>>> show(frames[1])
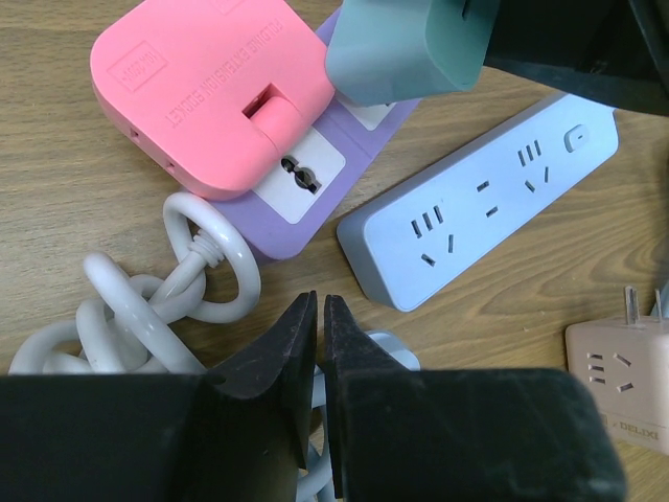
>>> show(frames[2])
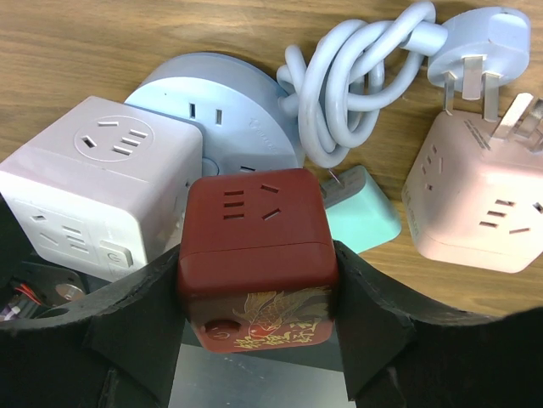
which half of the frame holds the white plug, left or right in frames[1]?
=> right
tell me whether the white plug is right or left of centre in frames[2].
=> left
